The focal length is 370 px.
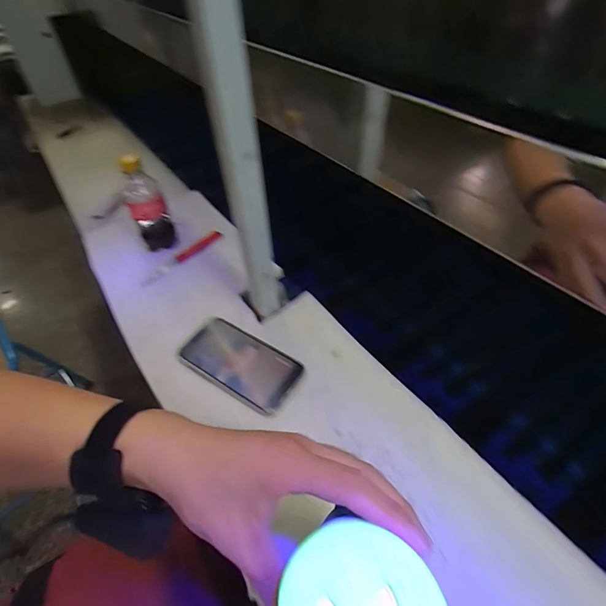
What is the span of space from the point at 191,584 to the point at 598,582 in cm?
47.2

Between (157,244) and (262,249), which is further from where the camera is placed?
(157,244)

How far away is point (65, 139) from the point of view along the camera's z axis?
1060 millimetres

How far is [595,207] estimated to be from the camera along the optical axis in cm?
40.0

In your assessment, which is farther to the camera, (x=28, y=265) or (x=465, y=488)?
(x=28, y=265)

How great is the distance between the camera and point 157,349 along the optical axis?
19.91 inches

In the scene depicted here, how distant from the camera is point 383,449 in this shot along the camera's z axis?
407 mm

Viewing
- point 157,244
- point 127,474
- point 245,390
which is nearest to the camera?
point 127,474

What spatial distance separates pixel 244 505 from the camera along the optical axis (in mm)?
218

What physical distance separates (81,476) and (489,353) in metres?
0.54

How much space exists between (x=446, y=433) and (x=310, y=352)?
0.19 meters

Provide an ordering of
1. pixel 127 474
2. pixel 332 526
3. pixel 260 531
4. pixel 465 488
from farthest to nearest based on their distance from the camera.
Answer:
pixel 465 488 > pixel 127 474 > pixel 260 531 > pixel 332 526

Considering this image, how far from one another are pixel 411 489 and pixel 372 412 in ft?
0.29

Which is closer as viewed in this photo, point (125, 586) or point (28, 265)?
point (125, 586)

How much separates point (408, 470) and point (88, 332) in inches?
64.88

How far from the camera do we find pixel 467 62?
0.42 meters

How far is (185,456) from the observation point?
0.23 meters

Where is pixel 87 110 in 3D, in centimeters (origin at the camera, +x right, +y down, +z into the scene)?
(-67.0, -59.9, 115.9)

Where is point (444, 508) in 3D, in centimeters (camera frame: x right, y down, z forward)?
(13.9, 20.2, 36.6)

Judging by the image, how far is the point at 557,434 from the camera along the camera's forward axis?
482 mm

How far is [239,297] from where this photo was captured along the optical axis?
568mm

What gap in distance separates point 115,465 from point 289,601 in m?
0.14

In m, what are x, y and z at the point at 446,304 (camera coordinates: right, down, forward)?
(0.234, 0.002, 0.606)
